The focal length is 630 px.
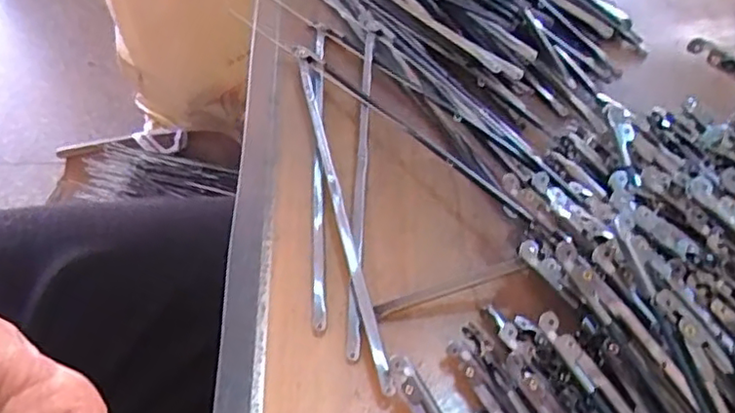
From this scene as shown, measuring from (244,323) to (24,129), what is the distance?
1115 mm

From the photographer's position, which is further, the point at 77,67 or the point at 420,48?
the point at 77,67

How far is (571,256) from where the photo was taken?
202mm

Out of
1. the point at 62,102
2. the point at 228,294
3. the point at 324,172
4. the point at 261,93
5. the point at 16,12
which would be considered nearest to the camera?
the point at 228,294

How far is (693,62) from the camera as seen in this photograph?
1.108ft

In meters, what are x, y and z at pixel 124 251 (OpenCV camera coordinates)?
(-0.123, 0.023, 0.317)

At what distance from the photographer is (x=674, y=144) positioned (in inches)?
10.25

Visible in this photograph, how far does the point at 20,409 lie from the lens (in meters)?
0.153

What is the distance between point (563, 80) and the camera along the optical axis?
0.321m

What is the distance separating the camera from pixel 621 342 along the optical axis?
0.649 feet

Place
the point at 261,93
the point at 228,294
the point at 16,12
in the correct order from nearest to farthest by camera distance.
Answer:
the point at 228,294 → the point at 261,93 → the point at 16,12

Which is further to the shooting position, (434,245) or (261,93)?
(261,93)

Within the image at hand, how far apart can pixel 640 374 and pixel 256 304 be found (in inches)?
5.42

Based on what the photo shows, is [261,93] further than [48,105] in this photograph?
No

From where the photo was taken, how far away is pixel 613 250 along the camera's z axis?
208 millimetres

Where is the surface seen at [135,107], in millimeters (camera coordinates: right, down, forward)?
(-443, -189, 1198)

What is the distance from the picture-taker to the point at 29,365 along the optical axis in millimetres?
161

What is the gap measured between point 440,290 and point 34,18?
1.377m

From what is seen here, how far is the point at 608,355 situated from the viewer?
202 mm

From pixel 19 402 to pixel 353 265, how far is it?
0.126 metres

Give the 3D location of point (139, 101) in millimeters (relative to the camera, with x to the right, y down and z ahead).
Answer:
(-417, -192, 1151)

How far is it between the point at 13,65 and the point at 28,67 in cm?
3.7

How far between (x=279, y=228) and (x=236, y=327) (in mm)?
48
